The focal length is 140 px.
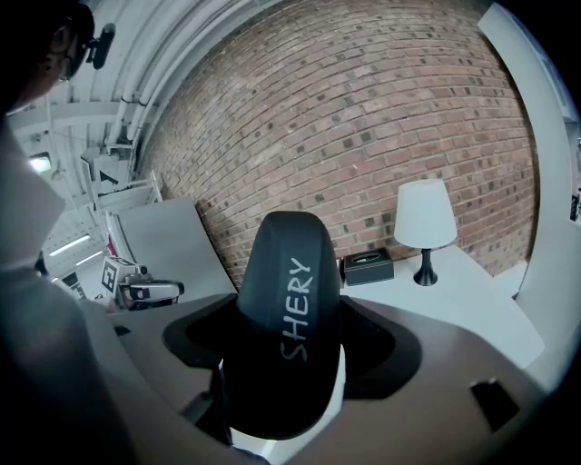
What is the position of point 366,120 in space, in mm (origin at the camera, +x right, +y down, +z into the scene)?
(318, -454, 434)

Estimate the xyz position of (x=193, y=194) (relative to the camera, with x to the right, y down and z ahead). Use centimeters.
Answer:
(-76.1, -27.5, 93.8)

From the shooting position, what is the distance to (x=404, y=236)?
361 millimetres

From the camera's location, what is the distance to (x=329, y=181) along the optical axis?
580 mm

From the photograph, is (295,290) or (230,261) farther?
(230,261)

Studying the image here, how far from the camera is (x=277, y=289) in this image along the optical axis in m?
0.082

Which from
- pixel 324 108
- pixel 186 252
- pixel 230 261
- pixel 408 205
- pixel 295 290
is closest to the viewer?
pixel 295 290

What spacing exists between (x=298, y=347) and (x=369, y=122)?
2.337ft

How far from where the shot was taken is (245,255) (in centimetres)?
92.4

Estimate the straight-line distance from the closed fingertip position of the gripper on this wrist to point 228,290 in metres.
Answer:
1.031

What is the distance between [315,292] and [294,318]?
0.021 m

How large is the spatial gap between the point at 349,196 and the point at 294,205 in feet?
0.864

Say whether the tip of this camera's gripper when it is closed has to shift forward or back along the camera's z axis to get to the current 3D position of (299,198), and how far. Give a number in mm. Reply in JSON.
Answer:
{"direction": "forward", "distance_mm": 550}

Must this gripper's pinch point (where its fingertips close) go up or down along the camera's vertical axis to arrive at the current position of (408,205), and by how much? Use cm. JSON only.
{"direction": "up", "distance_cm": 12.6}

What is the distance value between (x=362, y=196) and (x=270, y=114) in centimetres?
59.7

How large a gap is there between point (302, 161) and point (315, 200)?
0.192 m

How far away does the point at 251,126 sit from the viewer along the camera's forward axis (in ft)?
2.008

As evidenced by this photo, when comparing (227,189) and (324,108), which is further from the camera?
(227,189)

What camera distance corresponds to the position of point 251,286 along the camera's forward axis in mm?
87

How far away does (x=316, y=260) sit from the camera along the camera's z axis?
9.4 cm

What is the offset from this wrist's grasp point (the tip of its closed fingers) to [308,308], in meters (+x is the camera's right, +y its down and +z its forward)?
(0.019, -0.003, -0.028)

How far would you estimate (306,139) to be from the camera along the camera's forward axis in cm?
55.0

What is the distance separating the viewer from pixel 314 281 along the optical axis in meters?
0.086

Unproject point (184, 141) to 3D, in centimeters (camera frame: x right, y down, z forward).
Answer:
(-83.0, -69.8, 80.9)

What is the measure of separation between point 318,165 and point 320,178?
0.192 ft

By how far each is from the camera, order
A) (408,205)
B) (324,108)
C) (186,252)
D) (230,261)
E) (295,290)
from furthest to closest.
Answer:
(230,261) > (186,252) > (324,108) > (408,205) > (295,290)

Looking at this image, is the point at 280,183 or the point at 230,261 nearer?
the point at 280,183
